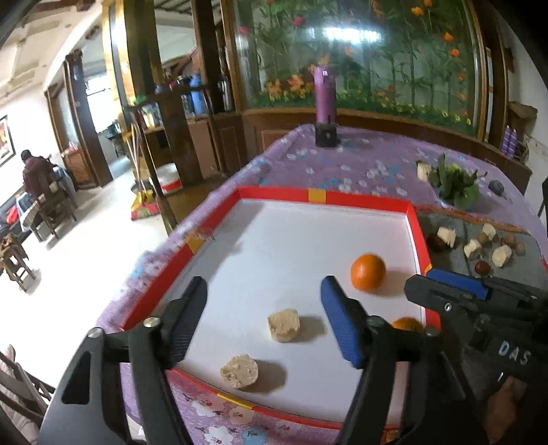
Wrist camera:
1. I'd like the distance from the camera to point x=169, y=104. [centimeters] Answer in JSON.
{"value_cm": 83.2}
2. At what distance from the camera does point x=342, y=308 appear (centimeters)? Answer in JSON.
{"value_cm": 8.3}
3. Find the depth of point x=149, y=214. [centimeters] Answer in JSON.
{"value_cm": 175.9}
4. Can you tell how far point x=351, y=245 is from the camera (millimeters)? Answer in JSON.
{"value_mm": 228}
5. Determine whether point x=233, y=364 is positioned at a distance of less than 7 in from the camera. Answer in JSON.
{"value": true}
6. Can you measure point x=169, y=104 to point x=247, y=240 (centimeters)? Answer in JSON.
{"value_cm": 93.6}
